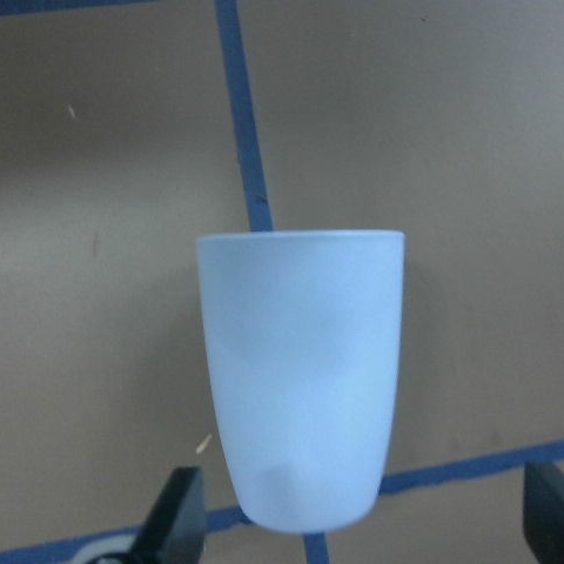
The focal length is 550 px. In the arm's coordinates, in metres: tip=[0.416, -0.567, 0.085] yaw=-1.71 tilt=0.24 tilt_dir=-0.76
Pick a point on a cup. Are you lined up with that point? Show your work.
Cup: at (302, 304)
Where the gripper would land: (342, 457)
Gap right in the image ~ -0.014 m
Gap up in the image ~ 0.053 m
Image right, in the arm's axes = (cos(yaw), sin(yaw)) = (cos(-1.71), sin(-1.71)) = (-0.139, -0.990)
Image up, in the arm's axes = (-sin(yaw), cos(yaw)) = (0.990, -0.139)
Move = gap right * image right + gap up * image up = -0.014 * (-0.139, -0.990) + 0.053 * (0.990, -0.139) = (0.054, 0.006) m
Target = tip + move = (0.416, -0.567) + (0.054, 0.006) = (0.470, -0.561) m
Distance to move = sqrt(0.054**2 + 0.006**2) = 0.054 m
Lined up (within 0.02 m)? 0.054 >= 0.02, so no
